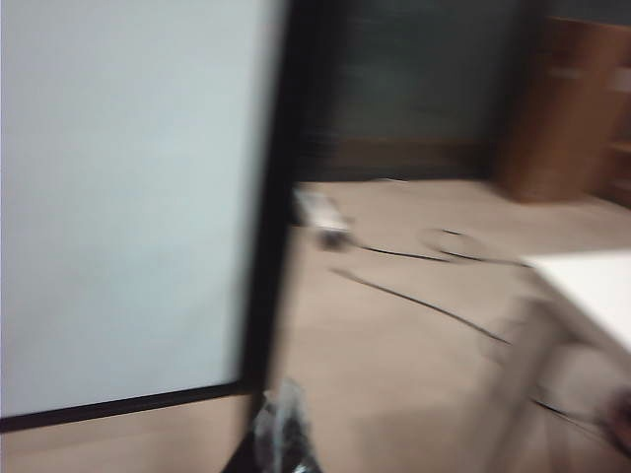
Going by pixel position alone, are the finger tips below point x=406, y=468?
no
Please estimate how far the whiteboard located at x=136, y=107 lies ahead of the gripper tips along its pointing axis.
approximately 20 cm
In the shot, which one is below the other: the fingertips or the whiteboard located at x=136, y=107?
the fingertips
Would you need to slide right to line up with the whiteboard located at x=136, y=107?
no
